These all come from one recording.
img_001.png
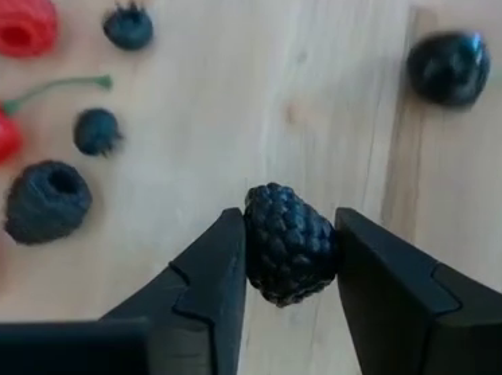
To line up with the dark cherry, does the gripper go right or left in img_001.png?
right
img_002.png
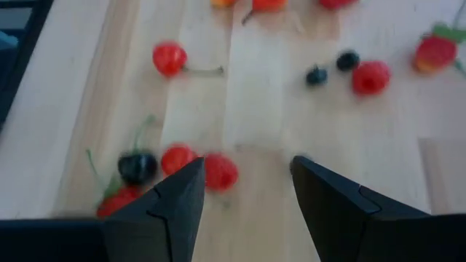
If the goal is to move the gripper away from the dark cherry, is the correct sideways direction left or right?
right
